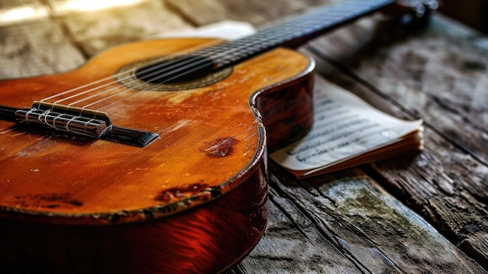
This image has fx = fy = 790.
[request] What is the length of the soundhole at its widest or tallest, whichever is longer?
[reply] around 4.8in
[request] ok so the soundhole and the guitar bridge, which one is further away from the camera in this shot
[reply] the soundhole
[request] Work out how far the soundhole at x=170, y=74 is from the music page at x=344, y=133.
[reply] around 8.1in
